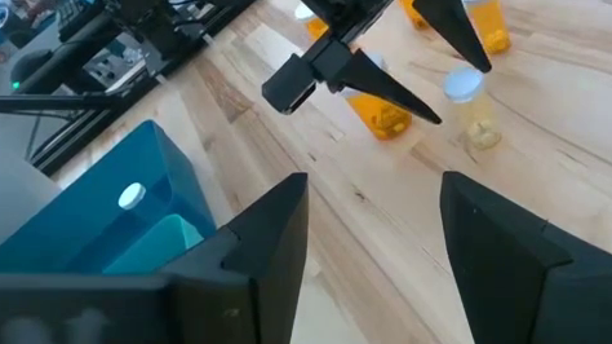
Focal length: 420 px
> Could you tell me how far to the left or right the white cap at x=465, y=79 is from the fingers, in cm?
right: 7.6 centimetres
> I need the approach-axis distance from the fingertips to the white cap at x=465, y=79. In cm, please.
around 17.6 centimetres
